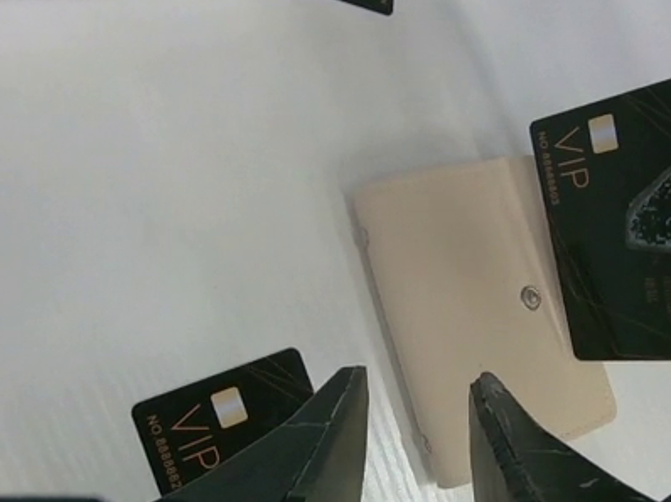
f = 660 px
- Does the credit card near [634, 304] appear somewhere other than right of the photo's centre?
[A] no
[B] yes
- A
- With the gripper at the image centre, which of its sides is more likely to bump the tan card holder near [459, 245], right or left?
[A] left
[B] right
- B
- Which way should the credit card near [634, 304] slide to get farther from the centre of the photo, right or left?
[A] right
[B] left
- A
